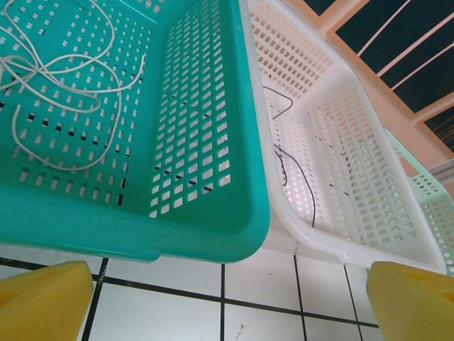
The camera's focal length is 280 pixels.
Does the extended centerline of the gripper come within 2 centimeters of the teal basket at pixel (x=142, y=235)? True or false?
False.

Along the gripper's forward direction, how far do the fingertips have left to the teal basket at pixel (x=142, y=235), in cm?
1.2 centimeters.

